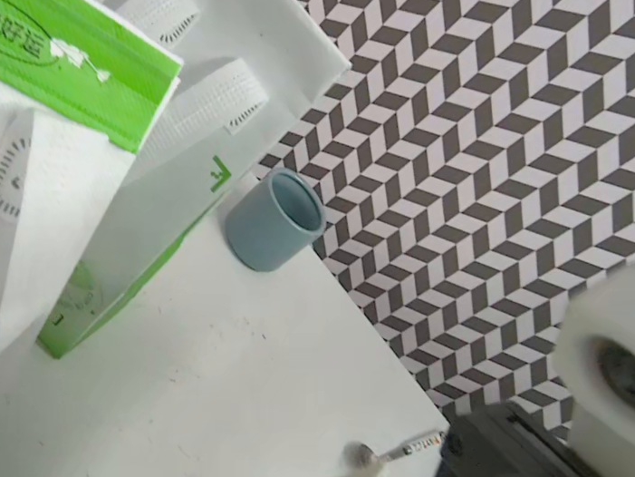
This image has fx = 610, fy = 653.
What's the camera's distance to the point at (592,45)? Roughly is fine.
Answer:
Roughly 24 inches.
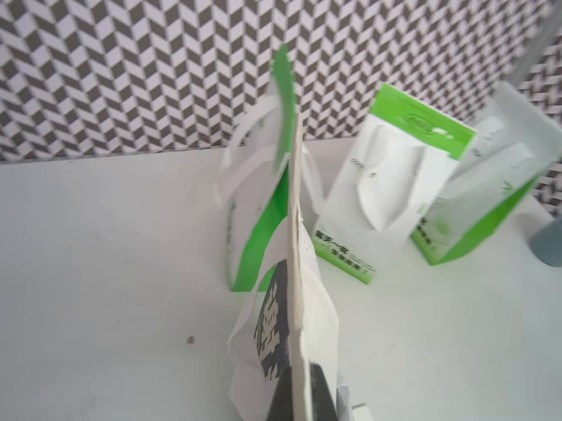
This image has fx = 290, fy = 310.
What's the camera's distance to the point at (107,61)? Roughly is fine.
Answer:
Roughly 19 inches.
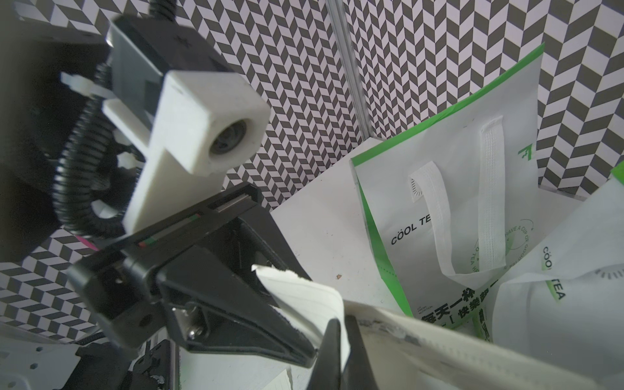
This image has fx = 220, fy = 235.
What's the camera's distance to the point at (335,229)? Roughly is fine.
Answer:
Roughly 20 inches.
